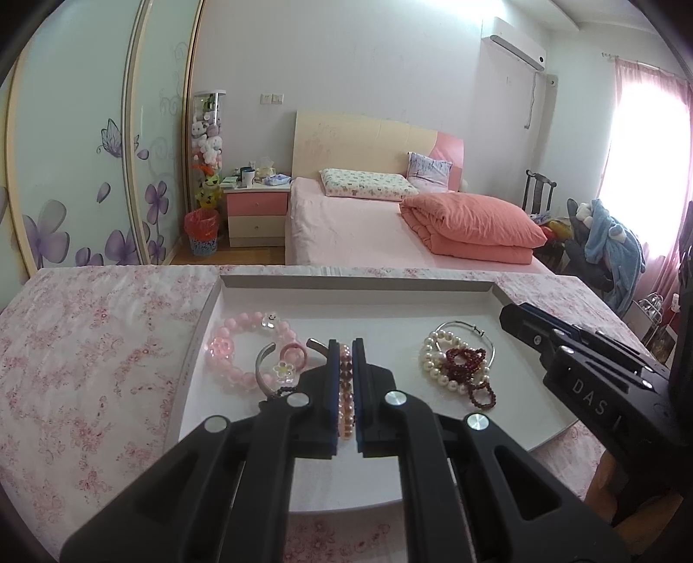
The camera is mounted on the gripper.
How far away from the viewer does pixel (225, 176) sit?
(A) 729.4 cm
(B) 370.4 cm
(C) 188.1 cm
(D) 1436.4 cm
C
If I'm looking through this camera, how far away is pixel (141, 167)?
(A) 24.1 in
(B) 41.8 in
B
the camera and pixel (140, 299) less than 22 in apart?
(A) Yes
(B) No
A
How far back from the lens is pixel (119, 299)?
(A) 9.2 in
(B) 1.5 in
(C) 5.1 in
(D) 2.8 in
A
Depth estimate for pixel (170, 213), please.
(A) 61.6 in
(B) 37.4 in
A
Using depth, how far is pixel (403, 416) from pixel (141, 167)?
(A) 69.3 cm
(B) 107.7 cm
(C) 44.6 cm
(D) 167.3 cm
D
